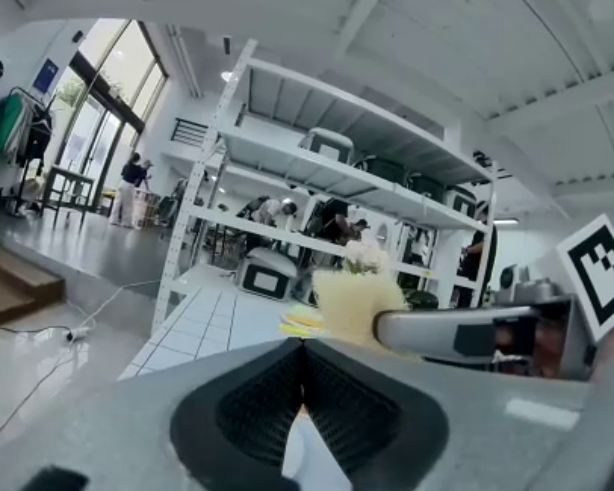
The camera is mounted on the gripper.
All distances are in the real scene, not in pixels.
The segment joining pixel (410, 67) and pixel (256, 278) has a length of 246 centimetres.
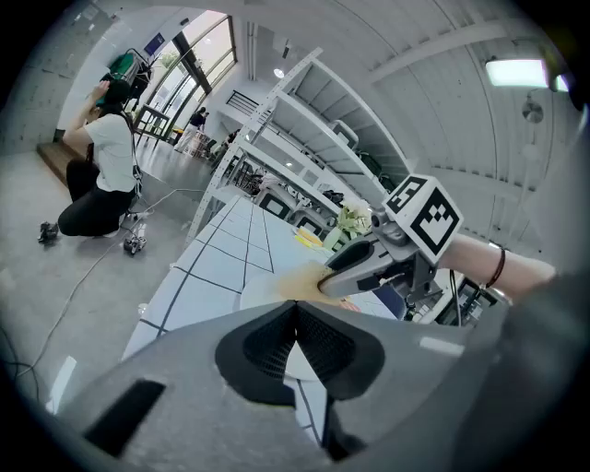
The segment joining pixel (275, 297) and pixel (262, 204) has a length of 99 centimetres.
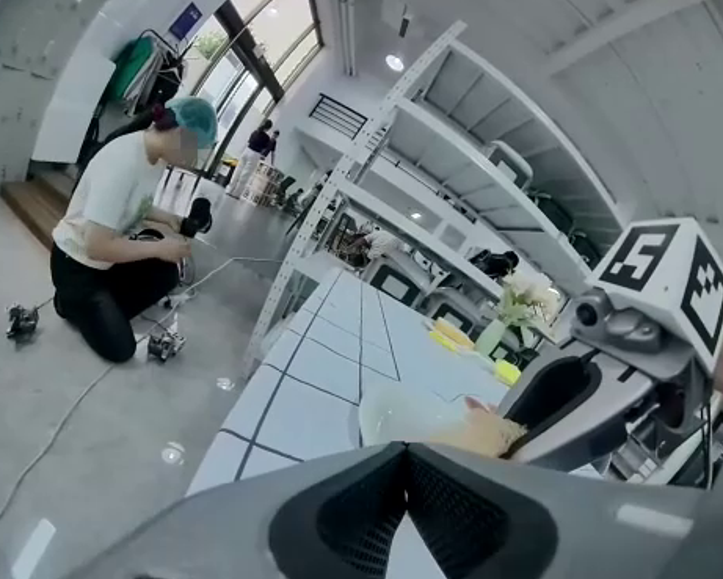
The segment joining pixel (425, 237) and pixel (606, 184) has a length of 228 centimetres.
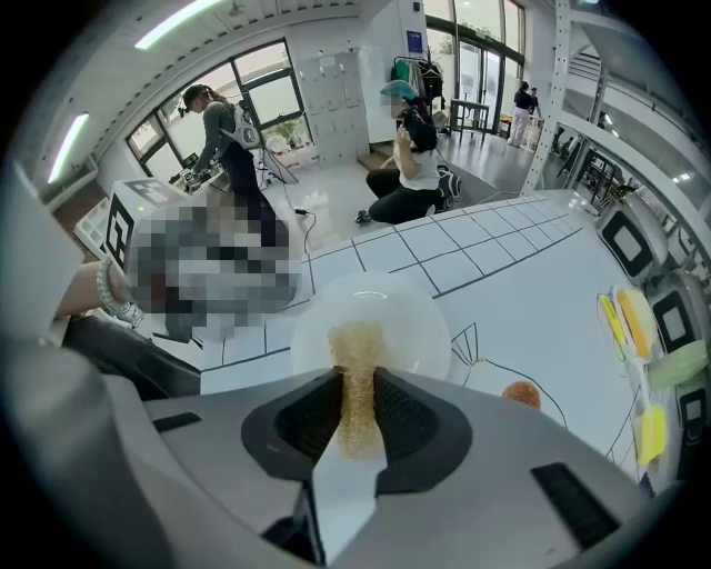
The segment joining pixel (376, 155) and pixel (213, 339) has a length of 327 centimetres.
